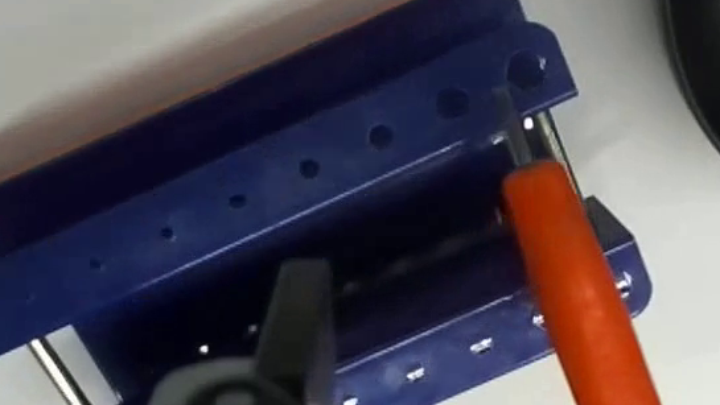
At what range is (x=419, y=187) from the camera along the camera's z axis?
31.2 cm

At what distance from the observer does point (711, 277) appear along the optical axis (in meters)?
0.364

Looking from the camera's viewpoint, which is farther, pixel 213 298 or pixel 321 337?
pixel 213 298

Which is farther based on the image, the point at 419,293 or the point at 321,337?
the point at 419,293

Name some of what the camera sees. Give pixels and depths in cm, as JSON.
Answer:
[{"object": "tool box", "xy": [272, 184], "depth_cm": 29.8}]

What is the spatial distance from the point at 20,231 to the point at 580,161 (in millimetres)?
199

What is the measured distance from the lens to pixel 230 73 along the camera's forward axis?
1.164 ft

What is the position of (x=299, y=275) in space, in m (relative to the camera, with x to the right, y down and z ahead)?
(-0.009, 0.011, 0.152)

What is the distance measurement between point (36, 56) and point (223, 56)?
0.065 metres

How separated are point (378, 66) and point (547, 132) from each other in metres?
0.069

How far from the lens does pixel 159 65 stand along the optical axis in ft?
1.164

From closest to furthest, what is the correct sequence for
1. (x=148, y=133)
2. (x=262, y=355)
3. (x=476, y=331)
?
(x=262, y=355), (x=476, y=331), (x=148, y=133)

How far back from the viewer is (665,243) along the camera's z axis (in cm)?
36.2

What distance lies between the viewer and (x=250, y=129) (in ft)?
1.124

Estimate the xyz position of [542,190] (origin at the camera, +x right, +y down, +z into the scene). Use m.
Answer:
(0.050, -0.003, 0.263)

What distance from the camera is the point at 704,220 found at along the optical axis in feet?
1.180

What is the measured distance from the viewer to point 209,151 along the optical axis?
0.343 m

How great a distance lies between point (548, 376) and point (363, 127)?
0.463ft
